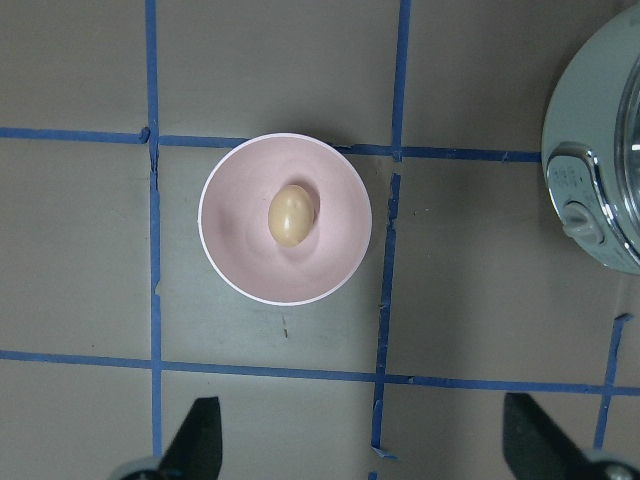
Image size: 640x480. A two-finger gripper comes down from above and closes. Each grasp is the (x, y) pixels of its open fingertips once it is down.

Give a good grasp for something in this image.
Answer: [[260, 213], [324, 214]]

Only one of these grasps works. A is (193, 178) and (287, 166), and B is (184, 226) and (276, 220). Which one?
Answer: B

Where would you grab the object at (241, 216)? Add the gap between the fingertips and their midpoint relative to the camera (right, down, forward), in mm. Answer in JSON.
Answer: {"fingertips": [[297, 224], [359, 274]], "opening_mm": 75, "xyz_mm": [4, 10, 428]}

